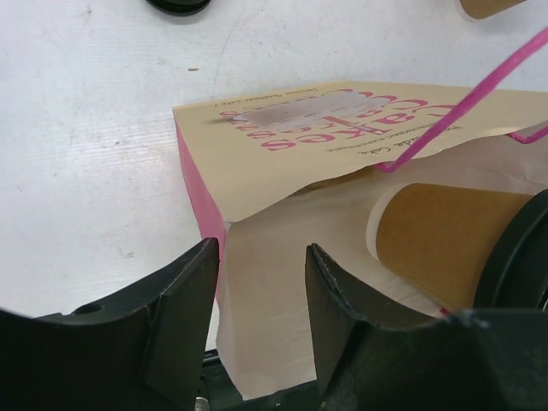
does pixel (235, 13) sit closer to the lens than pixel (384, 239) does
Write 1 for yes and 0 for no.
0

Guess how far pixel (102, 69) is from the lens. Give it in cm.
37.5

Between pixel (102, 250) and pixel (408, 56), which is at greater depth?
pixel (408, 56)

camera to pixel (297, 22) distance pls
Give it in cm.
42.5

